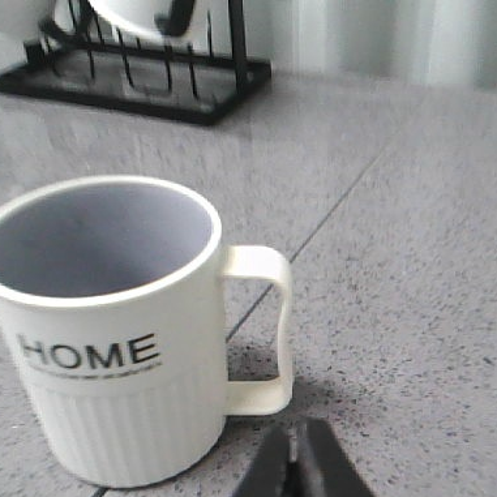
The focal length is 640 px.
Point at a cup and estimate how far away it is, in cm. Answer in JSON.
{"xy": [101, 270], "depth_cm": 26.1}
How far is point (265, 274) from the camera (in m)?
0.220
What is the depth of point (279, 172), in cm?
46.7
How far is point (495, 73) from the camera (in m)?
0.594
